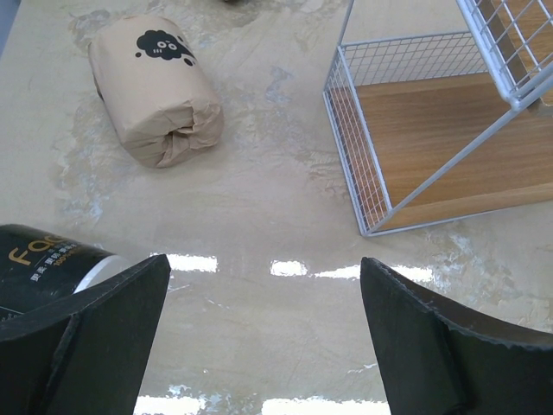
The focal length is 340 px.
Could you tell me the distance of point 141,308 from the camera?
0.12m

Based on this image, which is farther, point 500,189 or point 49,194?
point 500,189

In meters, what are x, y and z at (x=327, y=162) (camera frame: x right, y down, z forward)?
(0.054, -0.057, 0.405)

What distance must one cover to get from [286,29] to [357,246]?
0.31m

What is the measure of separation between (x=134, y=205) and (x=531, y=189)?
1.529 feet

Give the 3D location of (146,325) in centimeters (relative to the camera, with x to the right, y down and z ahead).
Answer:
(-4.9, 4.2, 12.2)

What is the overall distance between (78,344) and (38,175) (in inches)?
14.73

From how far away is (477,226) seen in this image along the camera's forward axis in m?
0.40

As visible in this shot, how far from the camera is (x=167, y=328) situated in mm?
333

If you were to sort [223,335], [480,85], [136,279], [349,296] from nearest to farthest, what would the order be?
[136,279]
[223,335]
[349,296]
[480,85]

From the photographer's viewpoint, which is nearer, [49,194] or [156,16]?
[156,16]

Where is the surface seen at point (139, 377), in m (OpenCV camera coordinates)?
(-0.050, 0.058, 0.117)

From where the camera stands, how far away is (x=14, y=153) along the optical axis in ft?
1.24

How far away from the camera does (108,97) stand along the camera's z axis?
1.058 ft

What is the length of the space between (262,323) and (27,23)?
0.48 meters

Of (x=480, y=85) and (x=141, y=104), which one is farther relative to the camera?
(x=480, y=85)

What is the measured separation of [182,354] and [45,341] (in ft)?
0.94

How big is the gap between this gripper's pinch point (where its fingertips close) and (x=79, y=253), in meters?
0.20

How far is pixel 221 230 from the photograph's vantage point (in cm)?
36.9

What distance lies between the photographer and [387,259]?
374mm

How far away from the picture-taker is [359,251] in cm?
37.4

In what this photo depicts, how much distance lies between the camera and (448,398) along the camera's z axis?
75 millimetres

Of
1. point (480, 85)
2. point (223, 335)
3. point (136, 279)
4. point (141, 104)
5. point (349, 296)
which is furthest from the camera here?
point (480, 85)

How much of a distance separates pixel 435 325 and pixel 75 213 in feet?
1.26

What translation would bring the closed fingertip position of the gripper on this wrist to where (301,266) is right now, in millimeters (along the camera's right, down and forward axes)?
(30, 36, 215)

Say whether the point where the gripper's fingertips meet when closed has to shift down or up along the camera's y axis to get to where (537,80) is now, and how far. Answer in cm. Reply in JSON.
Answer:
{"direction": "up", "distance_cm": 8.0}

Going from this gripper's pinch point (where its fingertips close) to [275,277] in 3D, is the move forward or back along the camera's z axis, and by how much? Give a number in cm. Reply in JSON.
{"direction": "forward", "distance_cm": 21.0}
